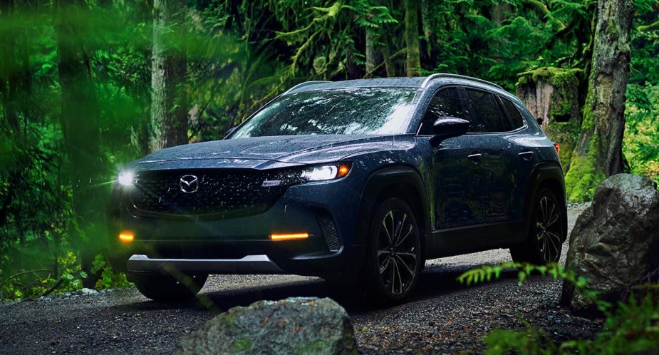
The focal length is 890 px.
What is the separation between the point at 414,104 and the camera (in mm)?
7688

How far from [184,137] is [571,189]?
8.38 metres

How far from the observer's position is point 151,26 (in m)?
15.6

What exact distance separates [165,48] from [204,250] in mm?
11788

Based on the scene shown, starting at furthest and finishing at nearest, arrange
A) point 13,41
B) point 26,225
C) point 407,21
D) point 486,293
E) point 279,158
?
point 407,21 > point 26,225 > point 13,41 > point 486,293 > point 279,158

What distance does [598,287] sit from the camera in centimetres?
652

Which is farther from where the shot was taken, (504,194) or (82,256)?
(82,256)

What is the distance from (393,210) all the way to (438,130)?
3.29 feet

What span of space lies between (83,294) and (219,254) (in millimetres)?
3159

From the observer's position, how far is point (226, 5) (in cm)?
2073

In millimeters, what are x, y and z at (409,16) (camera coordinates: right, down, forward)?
(1678, -3394, 18719)

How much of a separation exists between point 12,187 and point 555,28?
51.4 ft

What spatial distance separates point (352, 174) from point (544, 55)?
690 inches

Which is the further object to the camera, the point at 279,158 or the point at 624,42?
the point at 624,42

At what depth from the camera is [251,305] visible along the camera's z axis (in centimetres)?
445

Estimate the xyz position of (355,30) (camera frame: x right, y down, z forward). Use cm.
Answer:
(58, -333, 2017)

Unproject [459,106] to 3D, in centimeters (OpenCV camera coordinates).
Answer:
(122, -67, 838)

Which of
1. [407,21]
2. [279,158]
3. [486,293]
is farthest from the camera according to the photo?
[407,21]

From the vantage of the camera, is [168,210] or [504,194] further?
[504,194]

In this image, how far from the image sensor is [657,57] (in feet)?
78.2

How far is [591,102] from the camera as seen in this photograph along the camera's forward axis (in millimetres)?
19250

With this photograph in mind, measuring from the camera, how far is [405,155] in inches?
279

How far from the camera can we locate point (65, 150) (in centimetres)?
1230
